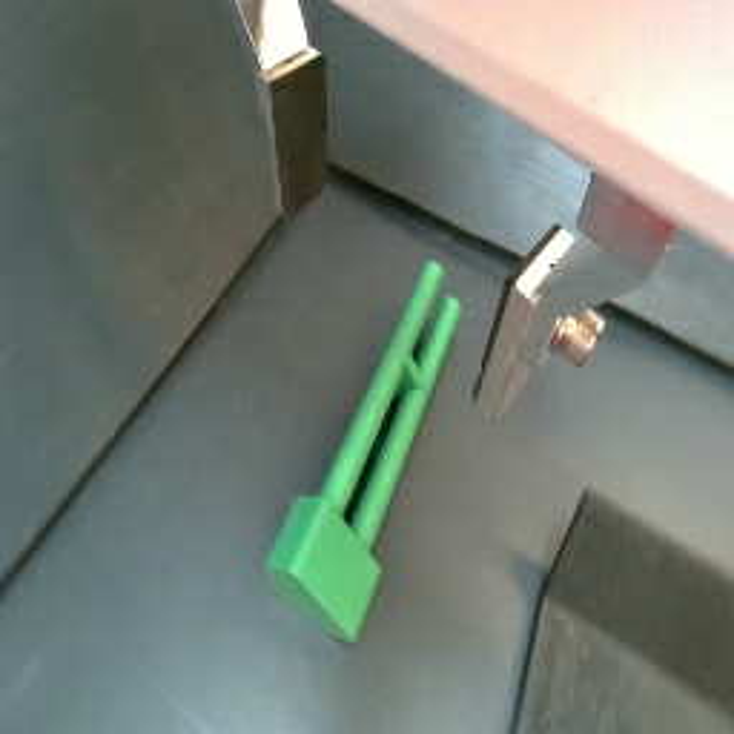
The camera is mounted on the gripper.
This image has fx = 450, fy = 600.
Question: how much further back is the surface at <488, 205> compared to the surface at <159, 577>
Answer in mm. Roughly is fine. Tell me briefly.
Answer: The surface at <488, 205> is farther by 89 millimeters.

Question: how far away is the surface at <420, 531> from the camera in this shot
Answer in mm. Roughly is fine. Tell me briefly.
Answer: 215 millimeters.

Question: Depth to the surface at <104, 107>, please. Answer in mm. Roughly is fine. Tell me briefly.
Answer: It's 222 millimeters away.

